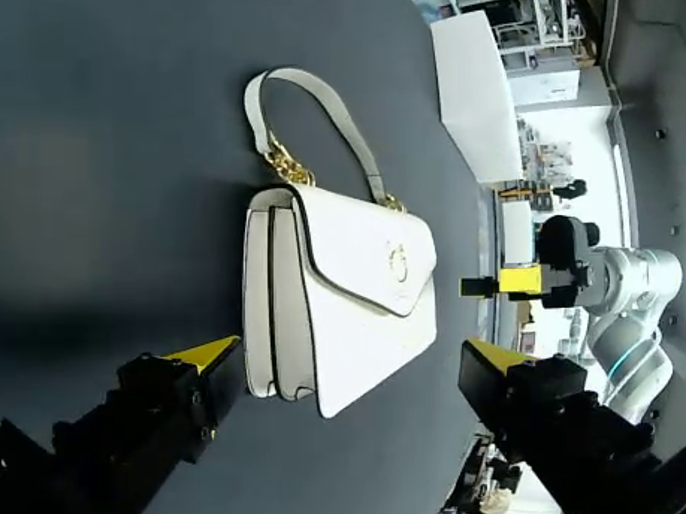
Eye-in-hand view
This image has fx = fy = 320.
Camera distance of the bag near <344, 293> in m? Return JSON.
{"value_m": 0.188}
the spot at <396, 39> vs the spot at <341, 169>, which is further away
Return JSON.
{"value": "spot at <396, 39>"}
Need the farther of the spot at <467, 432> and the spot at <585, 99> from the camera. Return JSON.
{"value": "spot at <585, 99>"}
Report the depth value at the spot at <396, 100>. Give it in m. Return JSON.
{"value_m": 0.401}
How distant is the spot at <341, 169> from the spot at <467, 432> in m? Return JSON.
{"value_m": 0.917}
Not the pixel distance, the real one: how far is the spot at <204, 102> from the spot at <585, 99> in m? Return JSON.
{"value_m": 5.925}
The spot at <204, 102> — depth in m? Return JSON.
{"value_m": 0.166}
